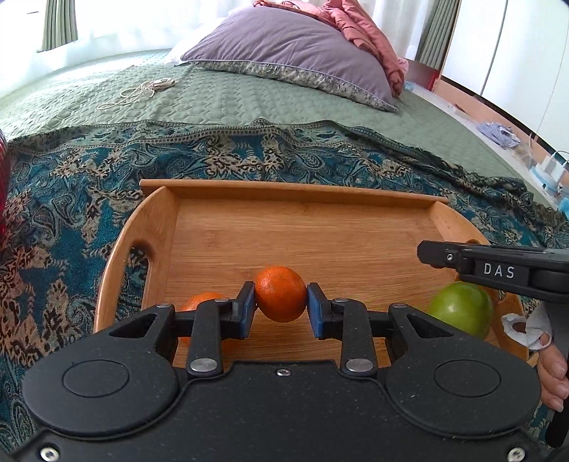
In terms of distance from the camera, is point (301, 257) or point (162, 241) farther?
point (301, 257)

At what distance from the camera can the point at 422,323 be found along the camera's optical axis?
0.270 ft

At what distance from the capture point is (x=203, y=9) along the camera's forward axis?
1.015 metres

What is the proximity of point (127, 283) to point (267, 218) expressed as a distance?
0.458ft

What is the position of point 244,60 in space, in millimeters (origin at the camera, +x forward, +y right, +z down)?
(688, -116, -494)

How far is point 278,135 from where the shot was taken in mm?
367

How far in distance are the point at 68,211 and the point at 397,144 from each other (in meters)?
0.491

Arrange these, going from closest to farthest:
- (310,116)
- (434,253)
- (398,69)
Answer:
(434,253), (310,116), (398,69)

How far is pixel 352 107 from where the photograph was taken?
62.5 centimetres

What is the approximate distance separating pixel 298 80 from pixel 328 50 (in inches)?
5.47

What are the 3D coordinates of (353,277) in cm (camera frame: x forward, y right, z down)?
(21.8, 6.0, 4.6)

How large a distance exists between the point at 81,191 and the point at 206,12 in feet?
4.456

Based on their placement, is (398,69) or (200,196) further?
(398,69)

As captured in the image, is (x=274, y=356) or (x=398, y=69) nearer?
(x=274, y=356)

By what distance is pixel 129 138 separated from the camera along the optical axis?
0.340m

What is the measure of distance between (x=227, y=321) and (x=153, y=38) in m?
1.587

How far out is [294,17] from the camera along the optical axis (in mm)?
696

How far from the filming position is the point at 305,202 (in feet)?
0.913

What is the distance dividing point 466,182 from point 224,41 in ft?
2.528

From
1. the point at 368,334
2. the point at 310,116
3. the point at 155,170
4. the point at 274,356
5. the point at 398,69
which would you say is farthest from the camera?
the point at 398,69

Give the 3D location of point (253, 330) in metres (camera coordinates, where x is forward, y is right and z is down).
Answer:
(0.172, -0.020, 0.074)

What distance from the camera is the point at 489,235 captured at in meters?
0.305

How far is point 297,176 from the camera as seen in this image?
325mm
